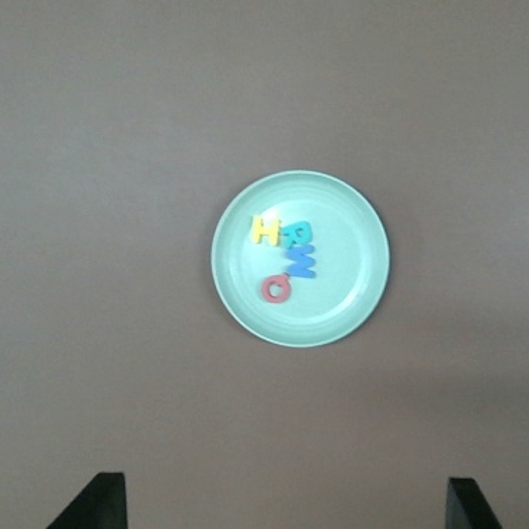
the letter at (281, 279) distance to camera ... 63.6 cm
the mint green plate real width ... 20.0 cm
